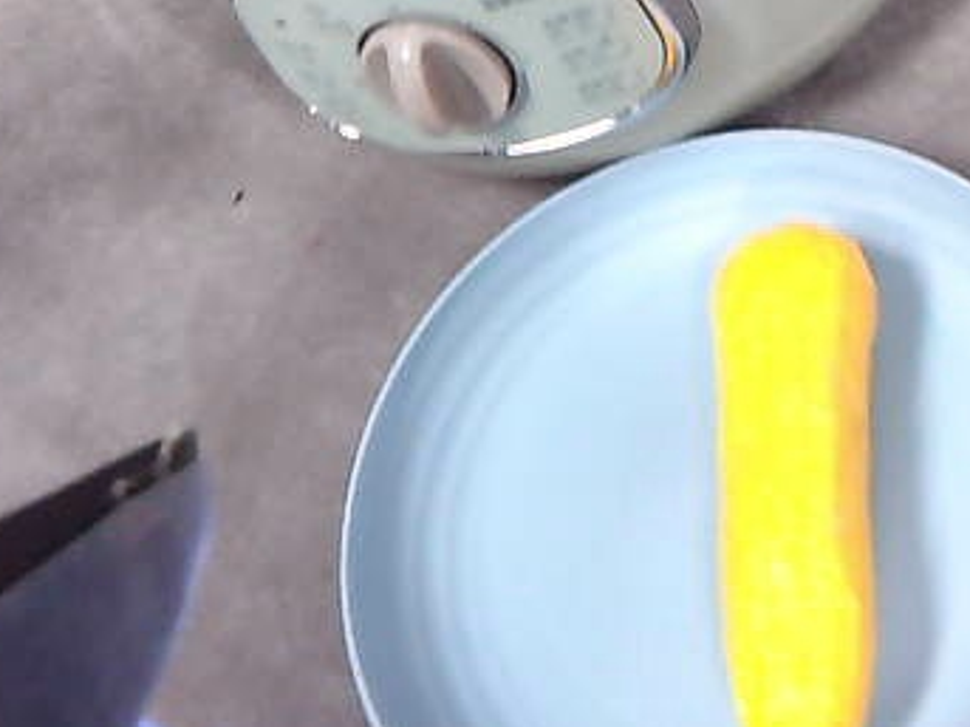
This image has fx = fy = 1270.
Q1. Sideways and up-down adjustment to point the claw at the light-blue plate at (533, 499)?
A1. 34 millimeters left; 124 millimeters down

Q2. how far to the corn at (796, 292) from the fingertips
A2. 180 millimeters

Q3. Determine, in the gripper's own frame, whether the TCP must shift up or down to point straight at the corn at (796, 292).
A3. down

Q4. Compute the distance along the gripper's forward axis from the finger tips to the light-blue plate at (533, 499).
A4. 181 millimeters

